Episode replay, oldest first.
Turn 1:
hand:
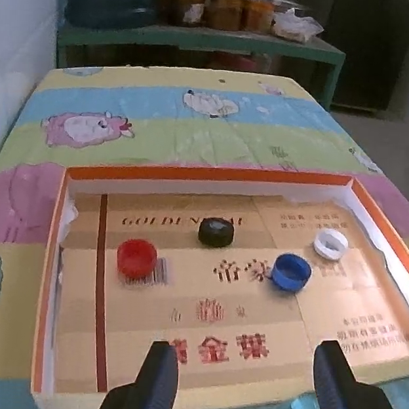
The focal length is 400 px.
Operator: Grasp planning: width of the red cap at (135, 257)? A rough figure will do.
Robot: 3 cm
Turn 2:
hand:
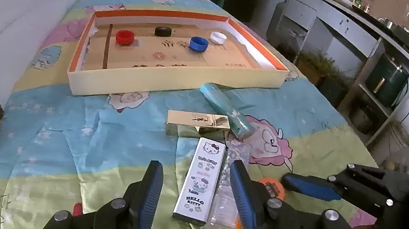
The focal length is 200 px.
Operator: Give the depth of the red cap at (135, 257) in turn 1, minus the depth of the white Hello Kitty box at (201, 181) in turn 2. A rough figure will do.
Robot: 14 cm
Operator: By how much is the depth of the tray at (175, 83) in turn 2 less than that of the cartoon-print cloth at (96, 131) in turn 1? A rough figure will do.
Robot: 24 cm
